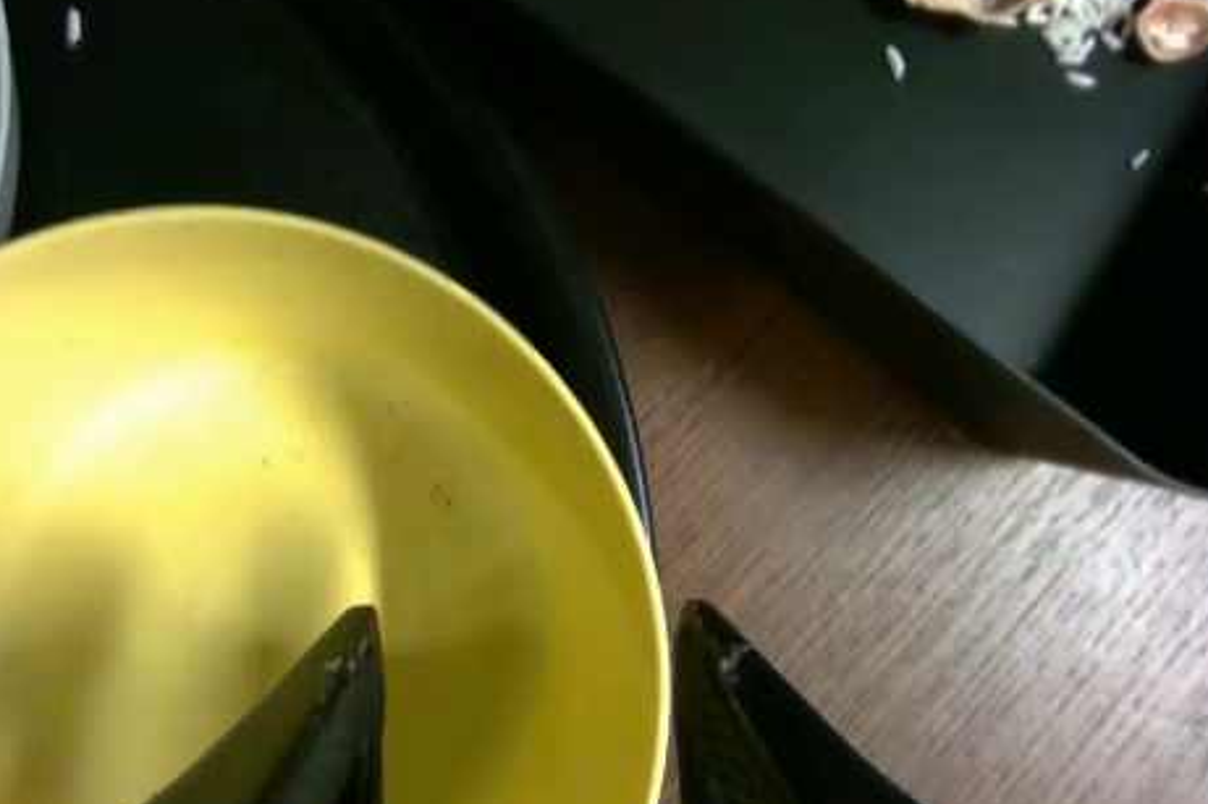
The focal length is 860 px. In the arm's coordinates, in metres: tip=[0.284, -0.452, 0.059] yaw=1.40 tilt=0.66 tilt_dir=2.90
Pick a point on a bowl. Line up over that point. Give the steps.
Bowl: at (145, 530)
Going straight down, the gripper lands at: (515, 614)
Gap right in the image: about -0.061 m
Gap up in the image: about 0.012 m
Image right, in the arm's axes = (cos(yaw), sin(yaw)) = (cos(1.40), sin(1.40)) = (0.170, 0.985)
Image up, in the arm's axes = (-sin(yaw), cos(yaw)) = (-0.985, 0.170)
Move = gap right * image right + gap up * image up = -0.061 * (0.170, 0.985) + 0.012 * (-0.985, 0.170) = (-0.022, -0.058) m
Goal = tip + move = (0.284, -0.452) + (-0.022, -0.058) = (0.262, -0.510) m
Length of the move = sqrt((-0.022)^2 + (-0.058)^2) = 0.062 m
Already lined up (within 0.02 m)? 0.062 >= 0.02, so no
